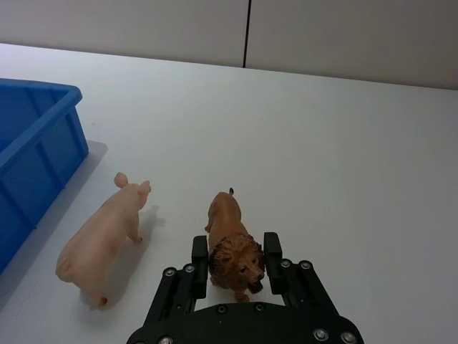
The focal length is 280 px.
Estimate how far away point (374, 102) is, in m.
0.42
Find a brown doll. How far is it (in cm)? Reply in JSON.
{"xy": [236, 264], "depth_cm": 15.2}
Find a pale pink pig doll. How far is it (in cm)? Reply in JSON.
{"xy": [86, 257], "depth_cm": 16.9}
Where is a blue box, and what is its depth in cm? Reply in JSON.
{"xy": [44, 145], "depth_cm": 22.6}
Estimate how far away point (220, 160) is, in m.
0.31
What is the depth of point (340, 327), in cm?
10.0
